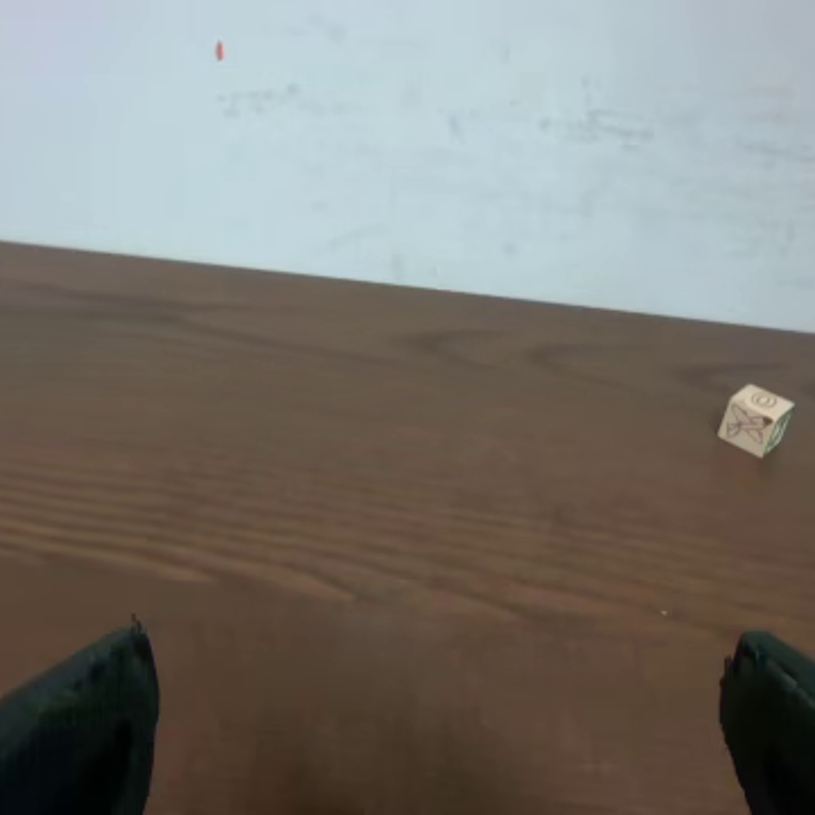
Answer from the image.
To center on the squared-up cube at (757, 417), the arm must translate right.
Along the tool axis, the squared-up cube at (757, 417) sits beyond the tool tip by 12.6 inches.
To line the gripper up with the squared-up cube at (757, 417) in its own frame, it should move 7.4 inches to the right and 4.9 inches down.
